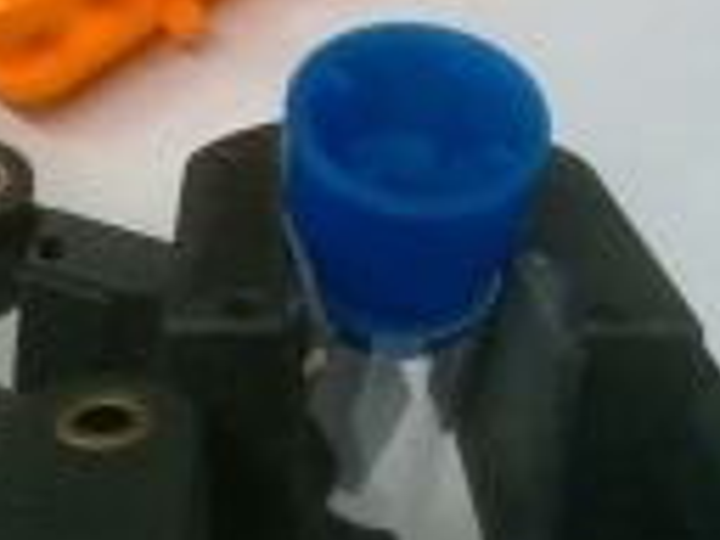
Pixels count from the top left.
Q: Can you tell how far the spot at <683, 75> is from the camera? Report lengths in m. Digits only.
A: 0.322
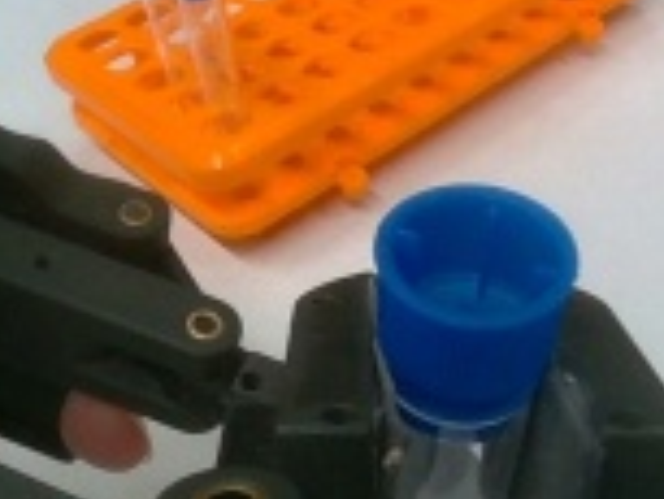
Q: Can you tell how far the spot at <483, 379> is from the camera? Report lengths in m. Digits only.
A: 0.080
